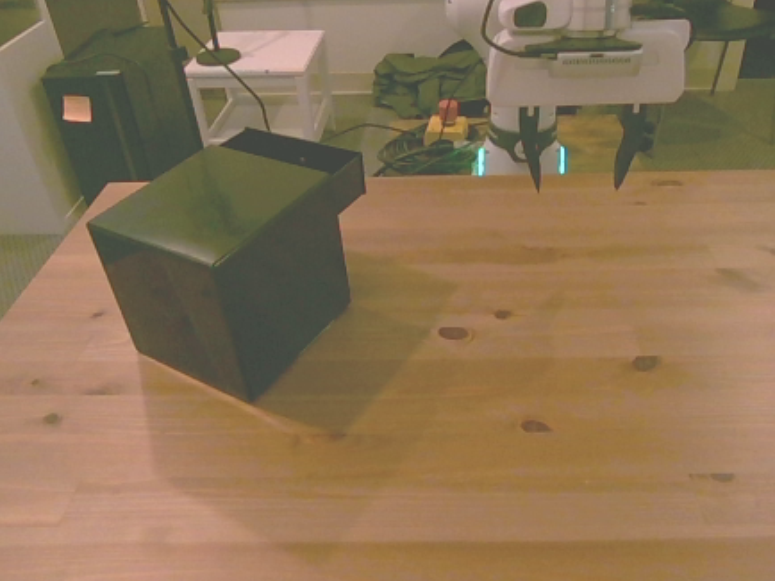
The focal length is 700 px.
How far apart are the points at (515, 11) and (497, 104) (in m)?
0.094
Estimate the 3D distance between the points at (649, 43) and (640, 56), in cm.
1.4
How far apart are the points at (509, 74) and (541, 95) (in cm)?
3.9
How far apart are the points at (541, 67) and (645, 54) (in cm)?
10.0
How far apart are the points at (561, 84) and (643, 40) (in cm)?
8.7
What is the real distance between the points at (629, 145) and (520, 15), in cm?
18.2
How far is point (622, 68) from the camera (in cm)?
68.9
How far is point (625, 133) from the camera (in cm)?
72.4
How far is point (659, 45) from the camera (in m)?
0.676
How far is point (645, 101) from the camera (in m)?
0.702
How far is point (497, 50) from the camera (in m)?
0.683
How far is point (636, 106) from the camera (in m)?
0.711
